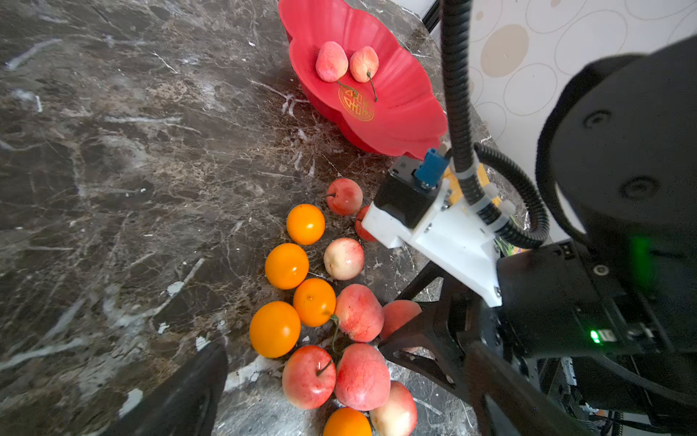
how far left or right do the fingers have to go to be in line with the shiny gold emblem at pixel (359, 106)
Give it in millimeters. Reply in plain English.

In the left-right direction, the shiny gold emblem at pixel (359, 106) is displaced from the claw by 21 mm right.

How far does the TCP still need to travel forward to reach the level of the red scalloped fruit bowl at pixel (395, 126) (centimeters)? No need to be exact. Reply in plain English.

In the gripper's forward direction, the gap from the tips to the red scalloped fruit bowl at pixel (395, 126) measures 33 cm.

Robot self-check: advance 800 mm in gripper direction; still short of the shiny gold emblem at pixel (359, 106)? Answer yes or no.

no

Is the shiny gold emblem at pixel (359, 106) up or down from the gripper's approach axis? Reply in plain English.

In the gripper's own frame, the vertical direction toward the shiny gold emblem at pixel (359, 106) is up.

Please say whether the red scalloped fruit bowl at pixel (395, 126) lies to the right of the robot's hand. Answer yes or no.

yes

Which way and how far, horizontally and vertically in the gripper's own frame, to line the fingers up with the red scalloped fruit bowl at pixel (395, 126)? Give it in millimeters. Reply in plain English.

To line the gripper up with the red scalloped fruit bowl at pixel (395, 126) in its own frame, it should move 77 mm right and 36 mm up.

